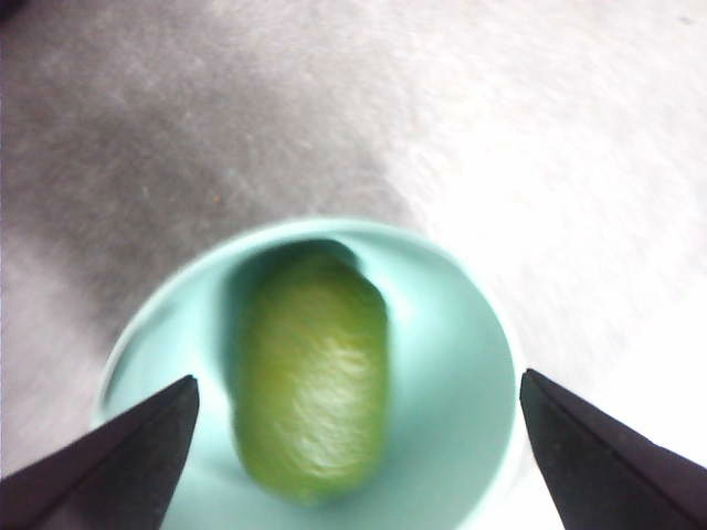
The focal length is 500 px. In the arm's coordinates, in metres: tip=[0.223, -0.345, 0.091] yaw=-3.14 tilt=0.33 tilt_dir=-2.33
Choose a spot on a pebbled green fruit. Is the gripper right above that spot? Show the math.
Pebbled green fruit: at (310, 381)
Where the gripper would land: (347, 358)
Offset right in the image ≈ -0.011 m
Offset up in the image ≈ -0.006 m
Image right, in the arm's axes = (cos(yaw), sin(yaw)) = (cos(-3.14), sin(-3.14)) = (-1.000, -0.002)
Image up, in the arm's axes = (-sin(yaw), cos(yaw)) = (0.002, -1.000)
Move = offset right * image right + offset up * image up = -0.011 * (-1.000, -0.002) + (-0.006) * (0.002, -1.000) = (0.011, 0.006) m
New position = tip + move = (0.223, -0.345) + (0.011, 0.006) = (0.234, -0.339) m
Length of the move = sqrt(0.011^2 + 0.006^2) = 0.013 m
Lined up (within 0.02 m)? 0.013 < 0.02, so yes
